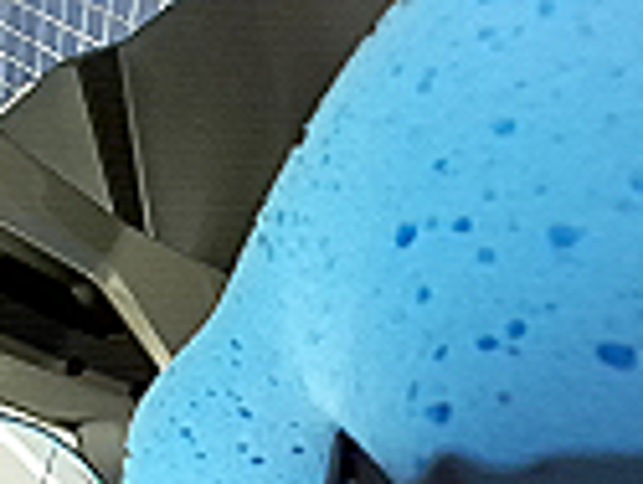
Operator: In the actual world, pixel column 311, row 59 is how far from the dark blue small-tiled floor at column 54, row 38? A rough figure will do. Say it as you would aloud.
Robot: Seven hundred sixteen millimetres
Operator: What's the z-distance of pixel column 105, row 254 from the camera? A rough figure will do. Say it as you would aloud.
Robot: Two hundred six millimetres
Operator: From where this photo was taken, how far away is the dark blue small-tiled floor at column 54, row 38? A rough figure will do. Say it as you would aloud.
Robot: Seven hundred seventy-one millimetres
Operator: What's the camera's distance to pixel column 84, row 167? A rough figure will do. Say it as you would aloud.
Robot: Three hundred ninety-nine millimetres
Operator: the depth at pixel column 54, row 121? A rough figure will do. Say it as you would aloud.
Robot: Four hundred twelve millimetres
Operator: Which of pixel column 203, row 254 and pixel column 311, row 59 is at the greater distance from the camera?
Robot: Pixel column 203, row 254
